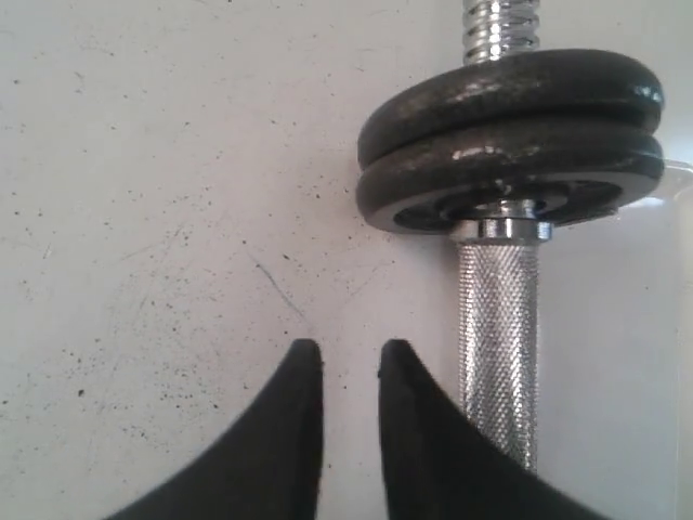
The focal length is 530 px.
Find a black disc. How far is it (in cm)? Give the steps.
Location: (586, 167)
Opposite edges: (359, 184), (663, 163)
Size in the image = sqrt((663 - 359)^2 + (184 - 163)^2) = 305 px
True size: about 8.5 cm
Distance = focal length * true size / size in the image = 530 * 8.5 / 305 = 14.8 cm
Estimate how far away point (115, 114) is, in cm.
15.2
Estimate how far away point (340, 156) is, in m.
0.199
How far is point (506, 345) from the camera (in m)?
0.174
